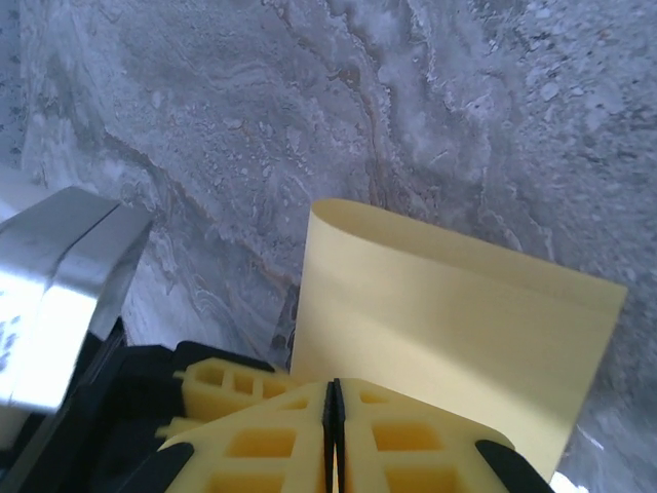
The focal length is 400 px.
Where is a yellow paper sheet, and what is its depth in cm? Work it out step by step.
Location: (489, 333)
Endpoints: (302, 278), (589, 384)
Span in the image = √((589 − 302)² + (384 − 278)²) = 306 px
Real span ≈ 7.9 cm
Depth = focal length × real span / span in the image = 400 × 7.9 / 306 = 10.3 cm
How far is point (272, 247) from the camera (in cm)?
17.4
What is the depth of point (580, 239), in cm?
9.6
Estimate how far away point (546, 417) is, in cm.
9.7
